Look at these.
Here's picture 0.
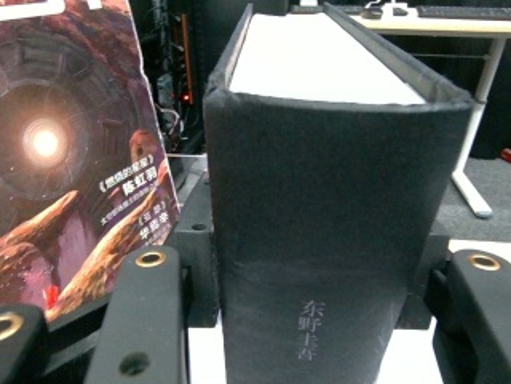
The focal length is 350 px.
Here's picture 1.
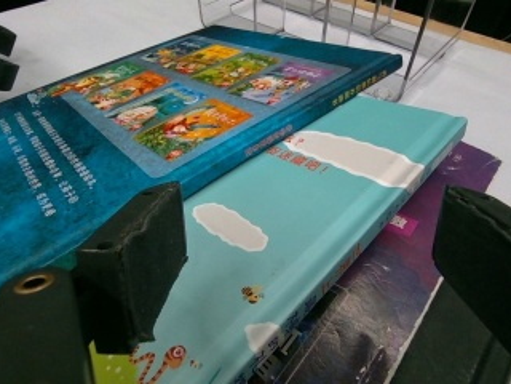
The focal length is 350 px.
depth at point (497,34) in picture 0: 47 inches
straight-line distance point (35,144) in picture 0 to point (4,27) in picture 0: 2 inches
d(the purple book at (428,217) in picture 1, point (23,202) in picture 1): 7 inches
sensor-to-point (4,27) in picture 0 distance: 5 inches
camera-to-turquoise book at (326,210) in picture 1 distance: 5 inches
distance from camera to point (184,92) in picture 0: 69 inches
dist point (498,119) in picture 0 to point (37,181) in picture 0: 85 inches
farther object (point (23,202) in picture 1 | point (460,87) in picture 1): point (460,87) in picture 1
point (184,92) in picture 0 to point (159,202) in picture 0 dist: 65 inches
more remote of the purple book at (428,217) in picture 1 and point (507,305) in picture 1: the purple book at (428,217) in picture 1
